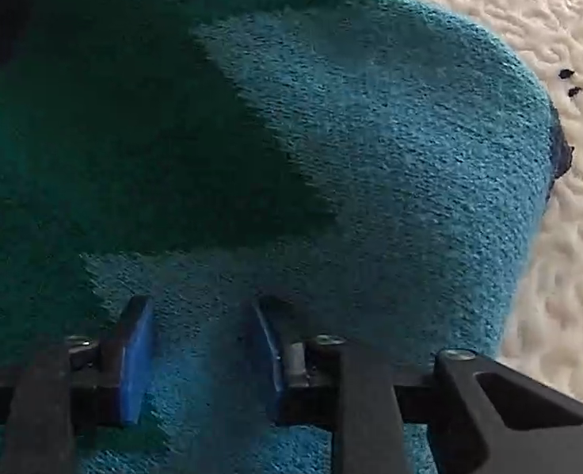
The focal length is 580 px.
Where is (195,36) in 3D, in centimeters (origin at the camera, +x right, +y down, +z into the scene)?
(-2.8, -6.0, 16.9)

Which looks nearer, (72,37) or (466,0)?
(72,37)

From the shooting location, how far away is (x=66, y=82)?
165mm

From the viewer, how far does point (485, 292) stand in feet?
0.507

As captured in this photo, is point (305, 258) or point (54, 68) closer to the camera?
point (305, 258)

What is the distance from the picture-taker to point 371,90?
0.552 ft

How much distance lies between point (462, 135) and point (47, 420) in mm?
136

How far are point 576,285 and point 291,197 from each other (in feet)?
0.386

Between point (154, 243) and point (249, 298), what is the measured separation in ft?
0.091

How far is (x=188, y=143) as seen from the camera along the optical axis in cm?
15.3

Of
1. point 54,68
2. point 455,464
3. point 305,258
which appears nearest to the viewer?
point 455,464

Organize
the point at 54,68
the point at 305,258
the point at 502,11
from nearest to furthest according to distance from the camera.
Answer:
the point at 305,258
the point at 54,68
the point at 502,11

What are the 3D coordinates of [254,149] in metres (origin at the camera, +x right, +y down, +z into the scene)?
(-0.010, -0.023, 0.158)

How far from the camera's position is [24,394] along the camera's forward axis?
0.075 meters

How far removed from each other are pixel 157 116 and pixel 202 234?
0.118 ft

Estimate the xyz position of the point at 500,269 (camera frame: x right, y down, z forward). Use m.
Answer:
(0.058, 0.010, 0.159)

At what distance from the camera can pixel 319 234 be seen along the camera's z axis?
152 mm

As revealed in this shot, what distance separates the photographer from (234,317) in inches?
5.55

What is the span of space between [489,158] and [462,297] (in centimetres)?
4.2

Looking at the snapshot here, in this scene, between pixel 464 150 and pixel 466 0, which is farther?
pixel 466 0

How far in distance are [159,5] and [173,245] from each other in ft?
0.257

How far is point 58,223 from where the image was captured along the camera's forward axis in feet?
0.478

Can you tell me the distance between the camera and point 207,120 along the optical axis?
0.157 meters
